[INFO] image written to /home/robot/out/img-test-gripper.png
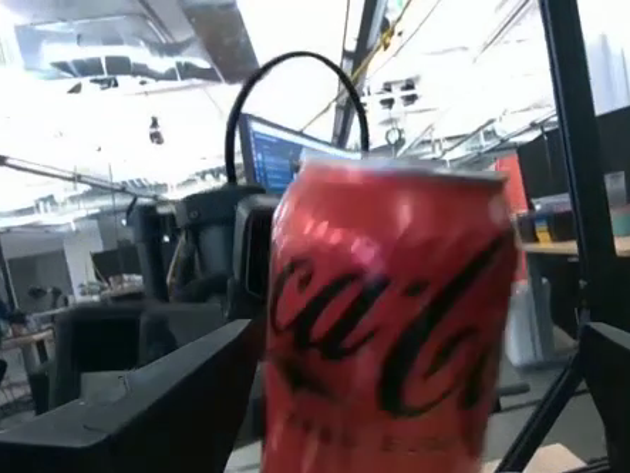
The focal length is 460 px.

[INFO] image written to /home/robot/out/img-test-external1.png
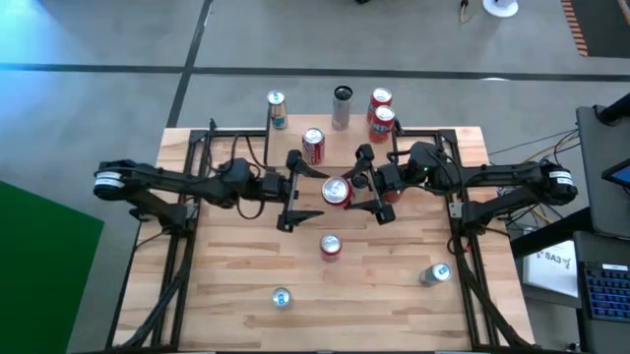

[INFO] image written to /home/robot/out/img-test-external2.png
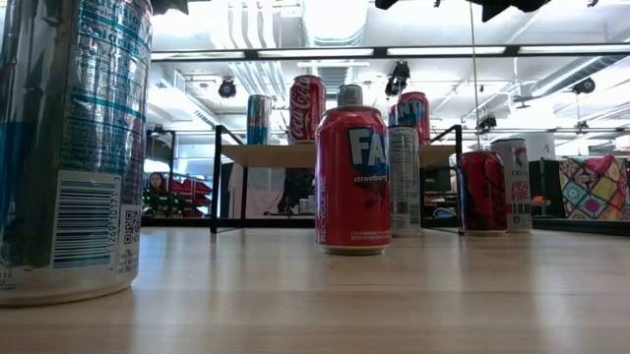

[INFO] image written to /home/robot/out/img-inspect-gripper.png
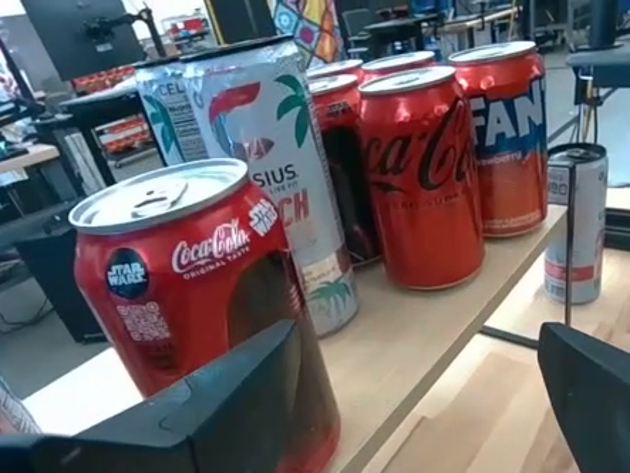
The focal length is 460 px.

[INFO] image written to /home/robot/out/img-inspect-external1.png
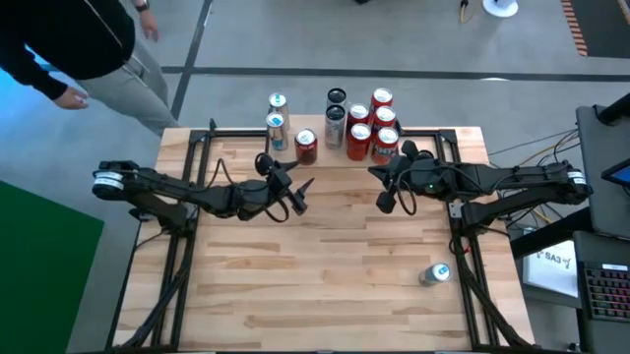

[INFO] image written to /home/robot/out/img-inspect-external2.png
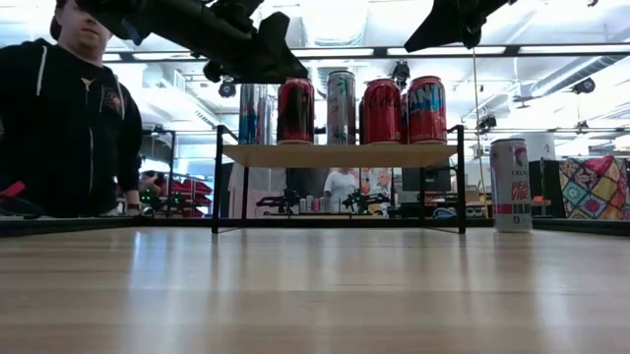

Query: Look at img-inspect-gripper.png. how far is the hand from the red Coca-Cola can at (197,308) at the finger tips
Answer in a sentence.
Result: The gap from the gripper tips to the red Coca-Cola can at (197,308) is around 6 cm.
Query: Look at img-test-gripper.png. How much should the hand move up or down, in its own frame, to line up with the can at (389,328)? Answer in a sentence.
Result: Aligning the fingers with the can at (389,328), as seen in the wrist camera, takes a vertical move of 1 cm up.
